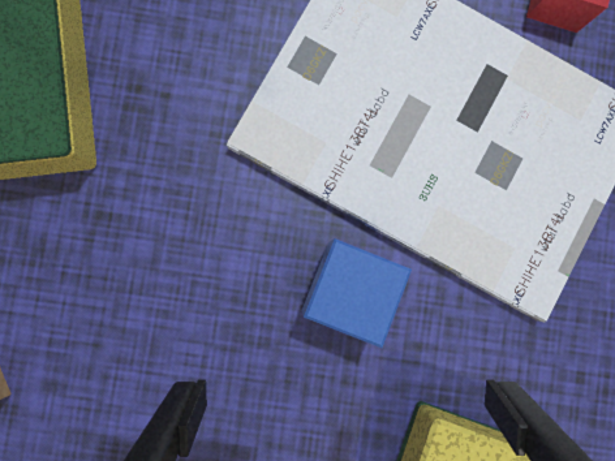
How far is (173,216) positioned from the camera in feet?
0.885

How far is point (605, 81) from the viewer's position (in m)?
0.284

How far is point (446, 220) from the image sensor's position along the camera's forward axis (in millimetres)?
265

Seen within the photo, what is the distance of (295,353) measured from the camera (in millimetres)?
267

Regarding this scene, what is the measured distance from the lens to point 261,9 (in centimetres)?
28.0

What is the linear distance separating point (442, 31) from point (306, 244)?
0.137 metres

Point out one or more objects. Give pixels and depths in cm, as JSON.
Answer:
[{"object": "book", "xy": [443, 134], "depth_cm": 26.8}, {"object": "block", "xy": [356, 292], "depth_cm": 23.1}, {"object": "sponge", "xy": [35, 81], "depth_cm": 23.5}]

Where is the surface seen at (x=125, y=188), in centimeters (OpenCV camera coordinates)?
(-9.7, -2.2, 27.0)

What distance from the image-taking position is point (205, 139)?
0.273 m

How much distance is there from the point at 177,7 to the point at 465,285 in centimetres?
21.9

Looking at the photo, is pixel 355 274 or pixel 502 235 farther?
pixel 502 235

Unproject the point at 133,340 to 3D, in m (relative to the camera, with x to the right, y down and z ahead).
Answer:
(-0.090, 0.057, 0.264)

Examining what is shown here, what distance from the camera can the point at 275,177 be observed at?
0.273 meters

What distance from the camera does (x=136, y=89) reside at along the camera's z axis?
0.899 feet

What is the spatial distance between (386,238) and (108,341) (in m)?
0.156

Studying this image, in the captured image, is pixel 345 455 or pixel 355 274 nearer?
pixel 355 274

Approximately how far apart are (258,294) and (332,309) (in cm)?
5.3
